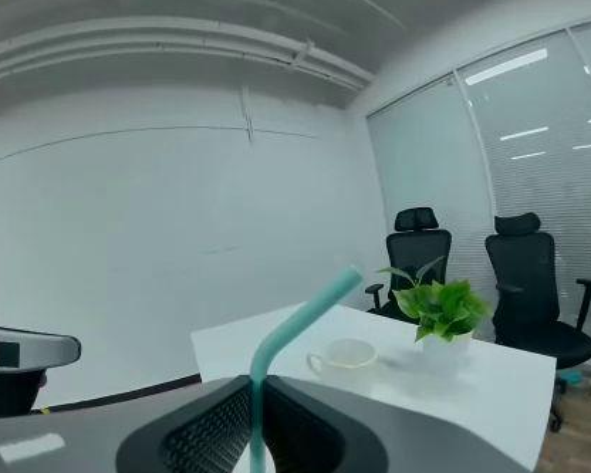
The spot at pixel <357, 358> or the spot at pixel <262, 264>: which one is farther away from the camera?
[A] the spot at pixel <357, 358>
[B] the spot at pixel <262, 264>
B
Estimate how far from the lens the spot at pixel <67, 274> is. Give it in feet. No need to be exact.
3 feet
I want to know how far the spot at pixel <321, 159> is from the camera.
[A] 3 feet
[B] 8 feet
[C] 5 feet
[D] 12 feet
B
